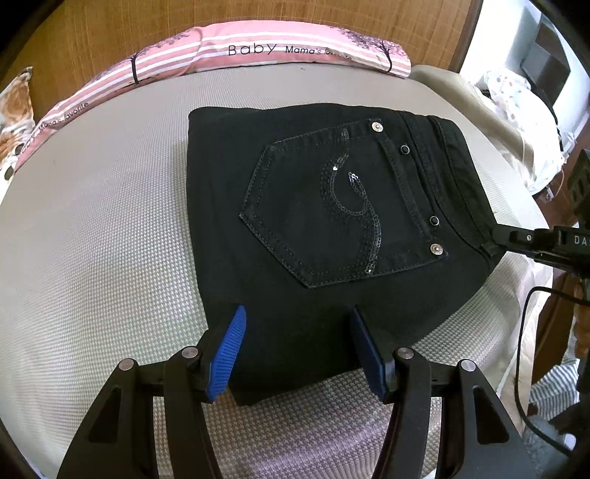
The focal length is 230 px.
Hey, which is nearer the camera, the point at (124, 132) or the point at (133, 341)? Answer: point at (133, 341)
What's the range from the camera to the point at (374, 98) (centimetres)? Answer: 33.3
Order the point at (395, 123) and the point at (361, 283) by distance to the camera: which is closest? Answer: point at (361, 283)
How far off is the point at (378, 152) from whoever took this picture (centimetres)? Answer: 16.6
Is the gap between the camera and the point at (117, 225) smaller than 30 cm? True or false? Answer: true
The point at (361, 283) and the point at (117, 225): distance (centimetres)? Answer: 20.6
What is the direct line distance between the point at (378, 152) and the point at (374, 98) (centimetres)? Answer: 26.8
